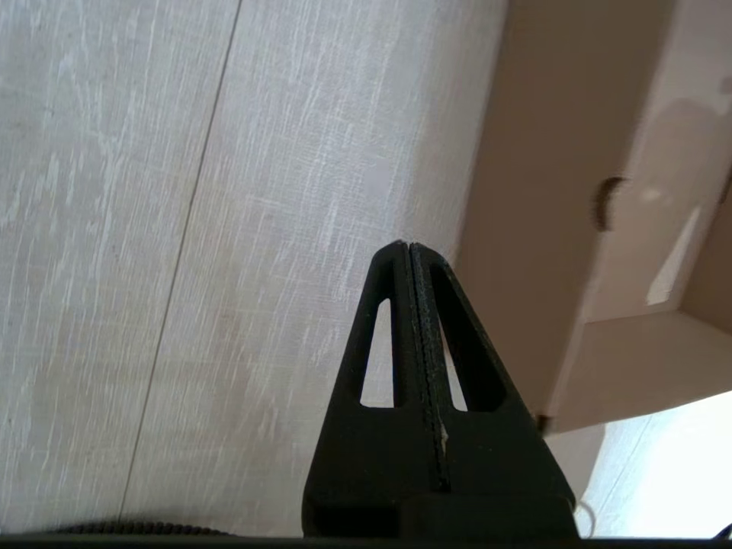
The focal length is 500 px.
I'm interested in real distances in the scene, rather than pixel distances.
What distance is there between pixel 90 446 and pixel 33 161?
0.539 feet

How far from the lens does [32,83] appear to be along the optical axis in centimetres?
21.9

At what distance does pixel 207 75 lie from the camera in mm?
250

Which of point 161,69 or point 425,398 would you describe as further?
point 161,69

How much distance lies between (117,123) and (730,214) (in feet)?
1.641

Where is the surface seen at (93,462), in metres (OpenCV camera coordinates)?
(-0.162, 0.112, 0.292)

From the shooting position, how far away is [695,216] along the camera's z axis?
0.462m

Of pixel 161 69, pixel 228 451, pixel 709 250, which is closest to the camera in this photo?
pixel 161 69

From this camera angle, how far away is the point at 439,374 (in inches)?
3.40

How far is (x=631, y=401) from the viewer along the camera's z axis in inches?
12.97

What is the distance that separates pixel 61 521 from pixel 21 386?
96 millimetres

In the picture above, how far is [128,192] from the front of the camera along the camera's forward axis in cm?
25.2

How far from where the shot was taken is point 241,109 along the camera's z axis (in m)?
0.263

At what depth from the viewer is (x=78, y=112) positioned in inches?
9.07

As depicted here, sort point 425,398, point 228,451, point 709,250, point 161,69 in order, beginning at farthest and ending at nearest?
point 709,250 > point 228,451 > point 161,69 > point 425,398

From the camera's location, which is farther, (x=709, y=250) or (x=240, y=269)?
(x=709, y=250)

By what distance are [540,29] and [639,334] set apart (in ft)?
0.917

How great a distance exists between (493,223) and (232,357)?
0.189m

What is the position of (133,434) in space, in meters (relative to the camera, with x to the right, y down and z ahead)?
(-0.141, 0.097, 0.297)

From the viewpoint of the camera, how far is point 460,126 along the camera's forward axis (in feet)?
1.073

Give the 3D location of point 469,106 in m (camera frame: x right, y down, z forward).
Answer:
(0.067, -0.109, 0.324)

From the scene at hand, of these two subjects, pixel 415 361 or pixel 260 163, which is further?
pixel 260 163

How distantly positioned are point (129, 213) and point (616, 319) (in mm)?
419
